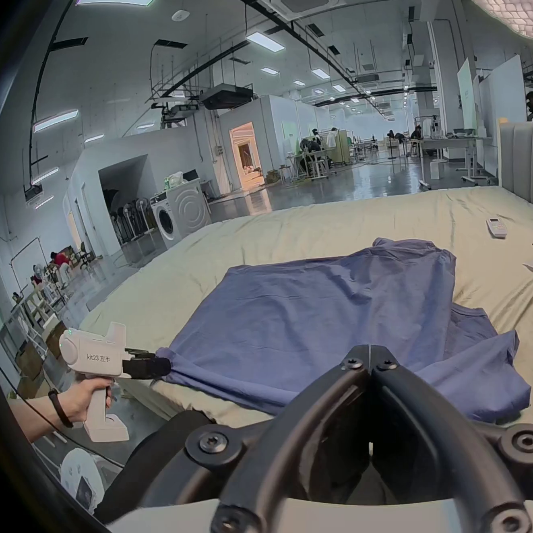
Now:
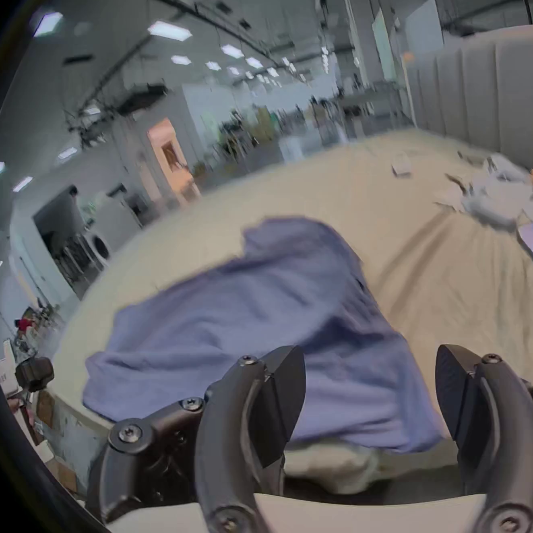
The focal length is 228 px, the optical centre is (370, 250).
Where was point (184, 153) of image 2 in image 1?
[260, 158]
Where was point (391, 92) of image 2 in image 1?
[470, 141]
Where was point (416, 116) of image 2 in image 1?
[503, 178]
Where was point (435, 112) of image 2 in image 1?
[523, 179]
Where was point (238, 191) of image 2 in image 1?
[334, 213]
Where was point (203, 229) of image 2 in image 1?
[304, 241]
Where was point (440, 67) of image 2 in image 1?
out of view
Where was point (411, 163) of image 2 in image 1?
[506, 228]
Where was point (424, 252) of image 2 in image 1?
[522, 306]
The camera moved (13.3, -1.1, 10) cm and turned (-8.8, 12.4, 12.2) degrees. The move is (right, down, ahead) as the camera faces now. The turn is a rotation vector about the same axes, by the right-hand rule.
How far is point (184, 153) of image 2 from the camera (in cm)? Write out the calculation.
Same point in image 1: (260, 158)
Lens distortion: too large to triangulate
Depth ≈ 509.0 cm
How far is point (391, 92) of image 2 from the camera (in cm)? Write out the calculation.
Same point in image 1: (470, 141)
Lens distortion: too large to triangulate
Depth ≈ 279.3 cm
